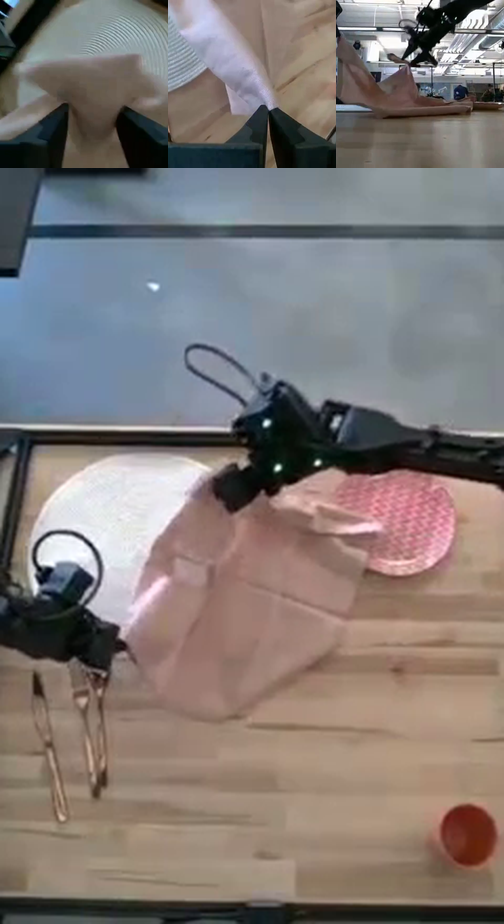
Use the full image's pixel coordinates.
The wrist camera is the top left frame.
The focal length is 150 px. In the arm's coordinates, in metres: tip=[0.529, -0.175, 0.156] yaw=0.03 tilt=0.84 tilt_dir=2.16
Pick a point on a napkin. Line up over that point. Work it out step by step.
Napkin: at (93, 109)
Going straight down, the gripper lands at: (94, 110)
Offset right in the picture ≈ 0.002 m
Offset up in the picture ≈ 0.000 m
Picture right, in the arm's axes = (cos(yaw), sin(yaw)) = (cos(0.03), sin(0.03)) = (1.000, 0.030)
Picture up, in the arm's axes = (-sin(yaw), cos(yaw)) = (-0.030, 1.000)
Move = offset right × picture right + offset up × picture up = 0.002 × (1.000, 0.030) + 0.000 × (-0.030, 1.000) = (0.002, 0.000) m
Target = tip + move = (0.529, -0.175) + (0.002, 0.000) = (0.531, -0.175) m
Length of the move = √(0.002² + 0.000²) = 0.002 m
Lined up before the move (within 0.02 m)? 0.002 < 0.02, so yes
